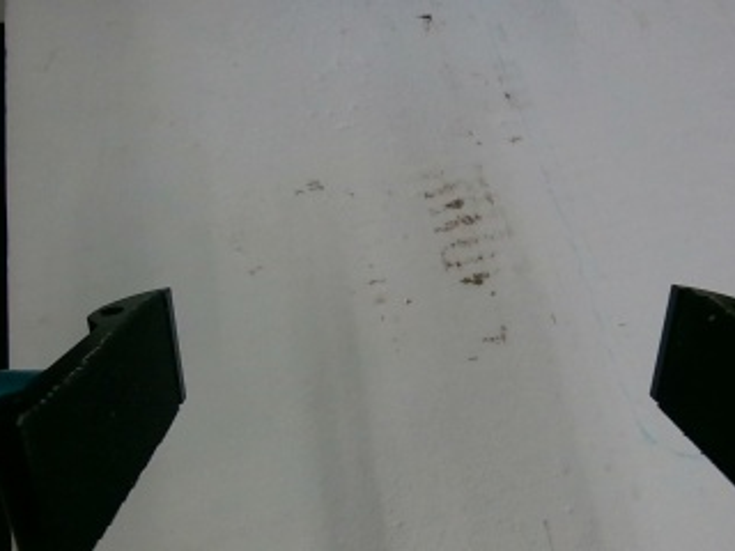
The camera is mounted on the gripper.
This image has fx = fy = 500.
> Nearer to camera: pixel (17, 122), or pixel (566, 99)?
Pixel (17, 122).
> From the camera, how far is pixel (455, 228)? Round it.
0.28 meters or so.
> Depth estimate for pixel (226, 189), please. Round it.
Looks like 0.28 meters.
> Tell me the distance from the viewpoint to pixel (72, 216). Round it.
0.26 meters from the camera.
